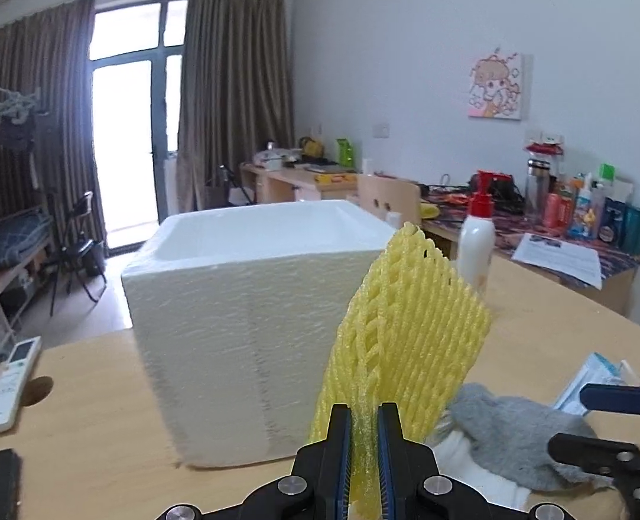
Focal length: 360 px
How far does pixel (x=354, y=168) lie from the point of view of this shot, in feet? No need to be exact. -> 8 ft
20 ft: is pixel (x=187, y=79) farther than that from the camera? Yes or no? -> no
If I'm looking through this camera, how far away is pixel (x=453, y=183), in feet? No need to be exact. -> 5 ft
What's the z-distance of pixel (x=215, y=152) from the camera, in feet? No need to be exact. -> 11 ft
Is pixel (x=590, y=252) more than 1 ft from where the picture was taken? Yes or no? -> yes
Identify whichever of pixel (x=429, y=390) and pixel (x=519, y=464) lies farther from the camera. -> pixel (x=519, y=464)
